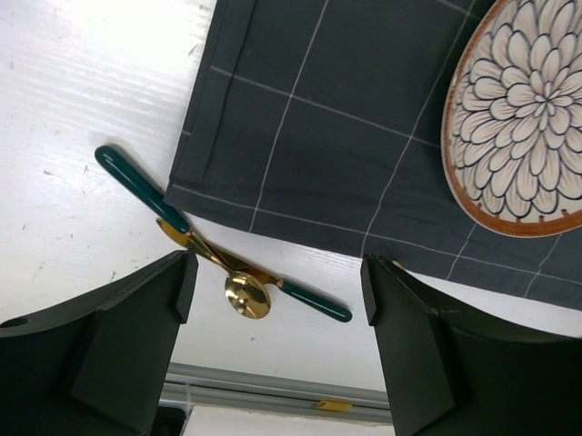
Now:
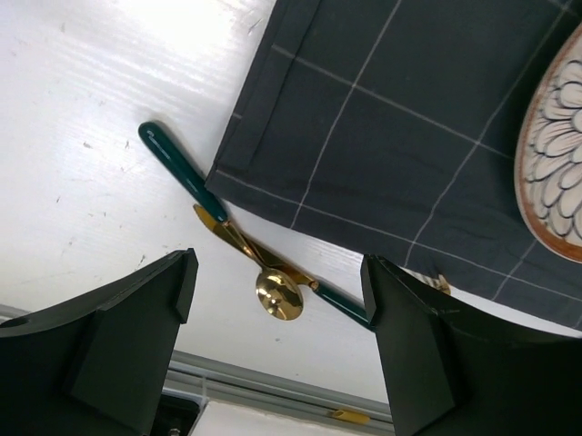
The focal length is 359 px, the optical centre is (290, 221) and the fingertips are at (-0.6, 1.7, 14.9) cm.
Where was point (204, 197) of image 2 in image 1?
[164, 211]
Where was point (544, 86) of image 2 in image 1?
[456, 81]
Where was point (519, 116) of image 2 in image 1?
[444, 110]
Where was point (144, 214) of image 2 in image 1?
[110, 233]
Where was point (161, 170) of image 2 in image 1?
[121, 189]
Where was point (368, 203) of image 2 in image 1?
[320, 202]
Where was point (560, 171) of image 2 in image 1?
[487, 156]
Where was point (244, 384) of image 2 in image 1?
[227, 386]
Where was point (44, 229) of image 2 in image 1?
[13, 256]
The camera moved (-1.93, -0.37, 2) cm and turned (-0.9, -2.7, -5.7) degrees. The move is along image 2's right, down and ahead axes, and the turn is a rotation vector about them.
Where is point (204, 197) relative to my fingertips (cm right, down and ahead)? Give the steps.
Same point in image 1: (164, 211)
Lens distortion: small
Corrected for the turn = (164, 211) rotated by (0.9, 2.7, 5.7) degrees = (184, 194)
Disparity in x = 184 − 204 = -20 px
Pixels from centre = 184 − 290 = -106 px
Depth = (focal length × move right − pixels from centre × move ahead) / disparity = (359 × (-1.93) − (-106) × 2) / (-20) = (-692.87 − (-212)) / (-20) = -480.87 / (-20) = 24.0 cm
Right of the camera = (x − centre x) × depth / focal length = (204 − 290) × 24.0 / 359 = -5.7 cm
Down from the camera = (y − centre y) × depth / focal length = (197 − 221) × 24.0 / 359 = -1.6 cm
Offset = (right, down, depth) − fingertips = (-5.7, -1.6, 24.0) − (-0.6, 1.7, 14.9) = (-5.1, -3.3, 9.1) cm
Would closing now pinch that exact spot? no
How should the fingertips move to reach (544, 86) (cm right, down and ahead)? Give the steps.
Same point in image 1: (456, 81)
Lens distortion: small
Corrected for the turn = (456, 81) rotated by (0.9, 2.7, 5.7) degrees = (492, 90)
Disparity in x = 492 − 544 = -52 px
Pixels from centre = 492 − 290 = 202 px
Depth = (focal length × move right − pixels from centre × move ahead) / disparity = (359 × (-1.93) − 202 × 2) / (-52) = (-692.87 − 404) / (-52) = -1096.87 / (-52) = 21.1 cm
Right of the camera ≈ 15.1 cm
Down from the camera ≈ -8.1 cm
Offset = (right, down, depth) − fingertips = (15.1, -8.1, 21.1) − (-0.6, 1.7, 14.9) = (15.7, -9.8, 6.2) cm
Would closing now pinch that exact spot? no
